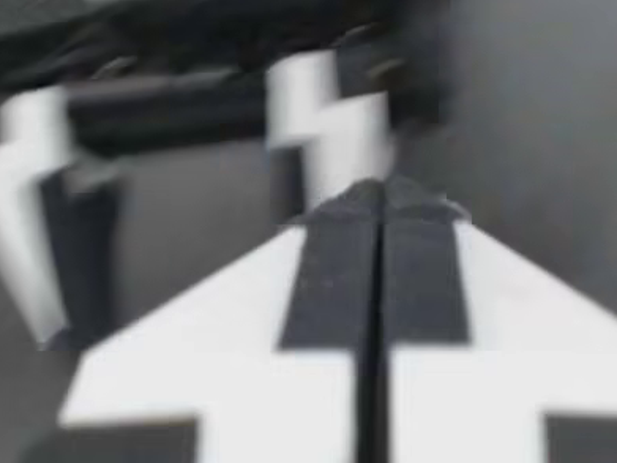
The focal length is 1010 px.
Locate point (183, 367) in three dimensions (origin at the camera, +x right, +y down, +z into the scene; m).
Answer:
(-0.009, 0.010, 0.072)

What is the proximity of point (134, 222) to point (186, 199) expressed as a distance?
2.7 cm

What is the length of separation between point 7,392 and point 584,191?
26.0 cm

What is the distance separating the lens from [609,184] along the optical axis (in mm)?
435

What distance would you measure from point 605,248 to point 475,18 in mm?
181

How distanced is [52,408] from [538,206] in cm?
22.1

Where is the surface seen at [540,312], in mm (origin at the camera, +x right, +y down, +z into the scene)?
(18, 6, 78)

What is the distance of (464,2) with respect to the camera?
0.55 metres

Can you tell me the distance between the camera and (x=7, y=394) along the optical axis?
0.43 m

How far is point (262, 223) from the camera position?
46.3 centimetres

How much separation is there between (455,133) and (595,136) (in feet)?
0.22

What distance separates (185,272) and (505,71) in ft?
0.62

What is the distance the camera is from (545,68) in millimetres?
498

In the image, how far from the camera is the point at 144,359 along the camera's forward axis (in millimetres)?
73

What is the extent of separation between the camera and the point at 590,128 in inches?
18.15

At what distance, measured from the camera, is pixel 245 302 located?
0.269 feet

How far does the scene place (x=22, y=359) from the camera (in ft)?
1.44

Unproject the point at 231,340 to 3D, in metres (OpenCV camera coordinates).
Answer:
(-0.006, 0.008, 0.076)
